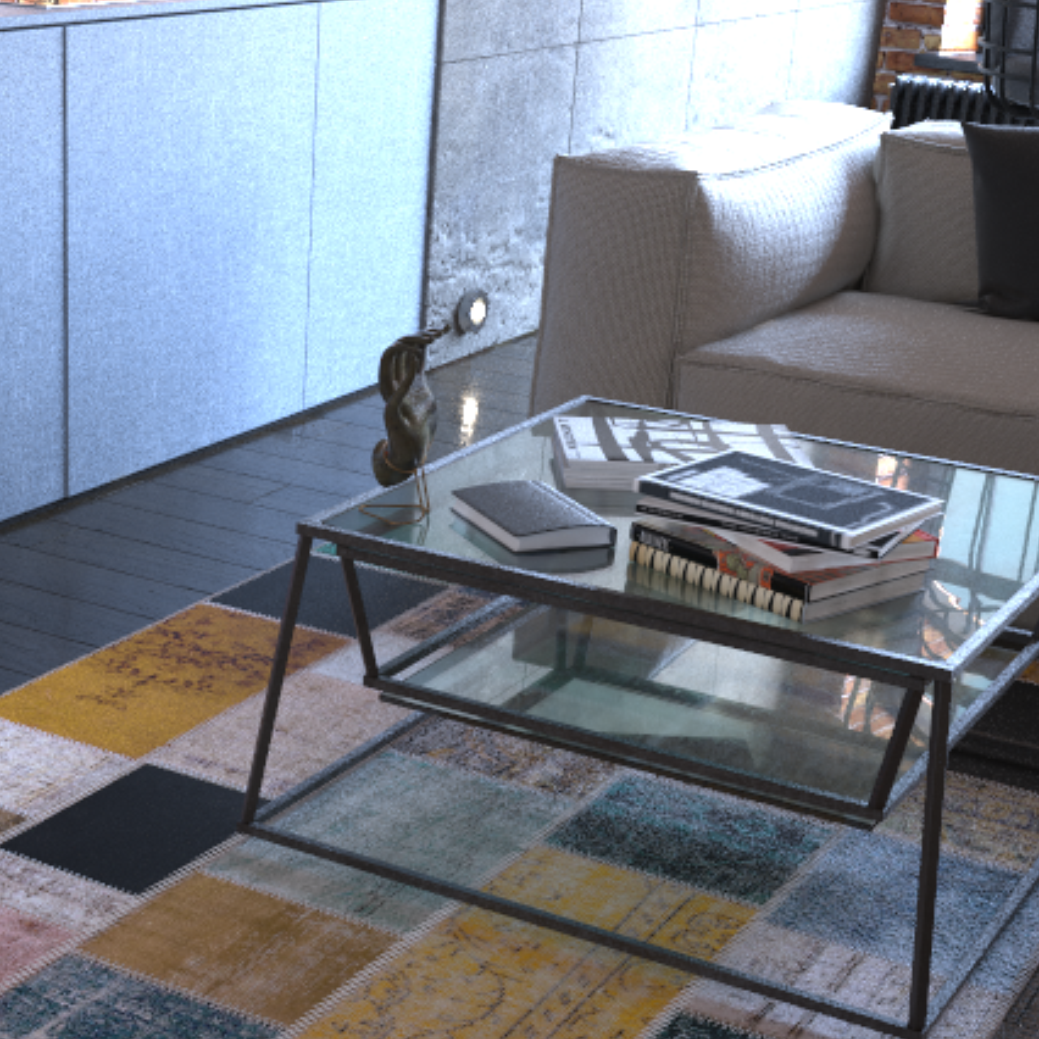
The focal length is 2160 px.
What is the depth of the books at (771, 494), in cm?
233.7
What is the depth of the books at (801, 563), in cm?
235.6
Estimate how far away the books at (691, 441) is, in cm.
274.6
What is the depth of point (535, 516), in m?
2.480
